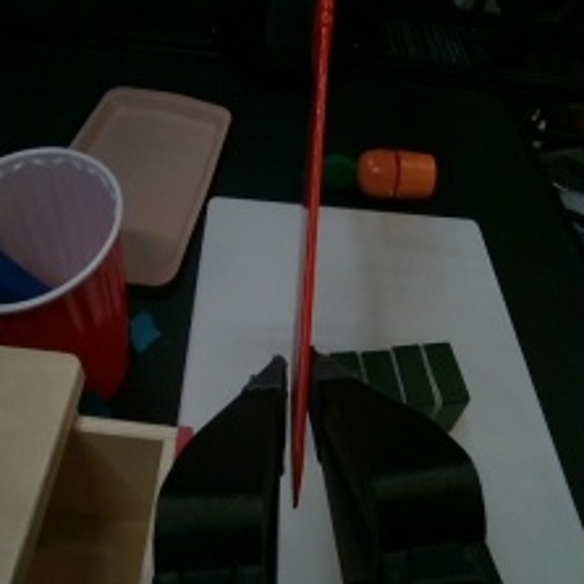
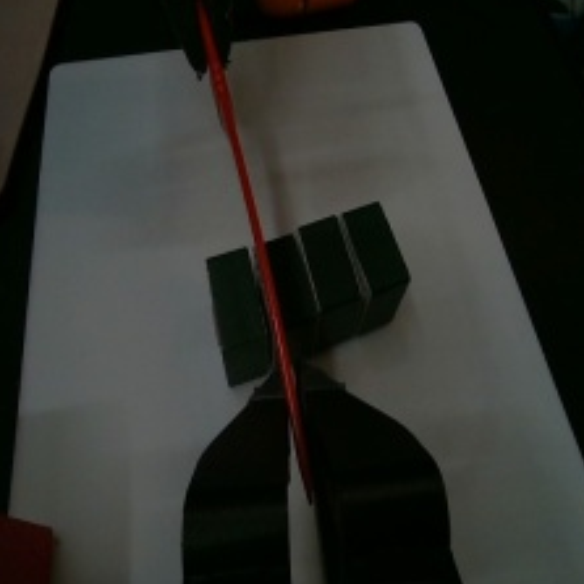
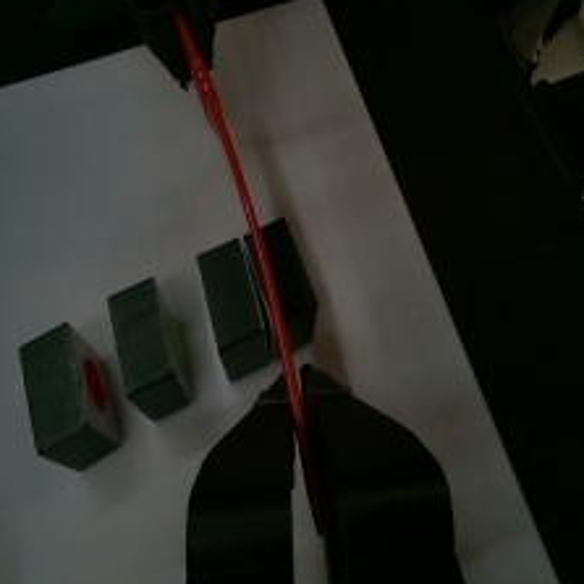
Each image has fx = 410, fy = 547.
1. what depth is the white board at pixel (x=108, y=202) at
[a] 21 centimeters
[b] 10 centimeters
a
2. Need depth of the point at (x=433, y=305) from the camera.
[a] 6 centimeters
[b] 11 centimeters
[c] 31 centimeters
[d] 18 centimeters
d
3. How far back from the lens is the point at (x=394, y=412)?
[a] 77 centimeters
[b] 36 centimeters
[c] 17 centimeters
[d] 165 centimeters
c
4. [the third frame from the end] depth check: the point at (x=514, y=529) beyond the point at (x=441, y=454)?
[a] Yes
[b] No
a
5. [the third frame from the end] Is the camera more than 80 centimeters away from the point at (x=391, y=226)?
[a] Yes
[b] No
b
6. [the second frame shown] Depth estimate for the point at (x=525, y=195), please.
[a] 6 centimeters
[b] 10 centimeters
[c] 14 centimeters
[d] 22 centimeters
d
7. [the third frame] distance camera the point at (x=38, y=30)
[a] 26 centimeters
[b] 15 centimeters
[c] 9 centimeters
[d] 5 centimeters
a
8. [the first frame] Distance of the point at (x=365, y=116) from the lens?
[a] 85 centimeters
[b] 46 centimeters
b
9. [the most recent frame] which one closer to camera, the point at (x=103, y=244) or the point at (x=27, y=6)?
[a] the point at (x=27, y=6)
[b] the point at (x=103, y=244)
b
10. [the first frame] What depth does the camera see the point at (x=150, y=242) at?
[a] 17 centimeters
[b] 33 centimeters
b
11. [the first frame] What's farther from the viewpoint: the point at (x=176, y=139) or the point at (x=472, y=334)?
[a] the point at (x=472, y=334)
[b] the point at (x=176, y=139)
b
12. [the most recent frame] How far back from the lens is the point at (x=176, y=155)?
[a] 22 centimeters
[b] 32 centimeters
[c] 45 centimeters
a
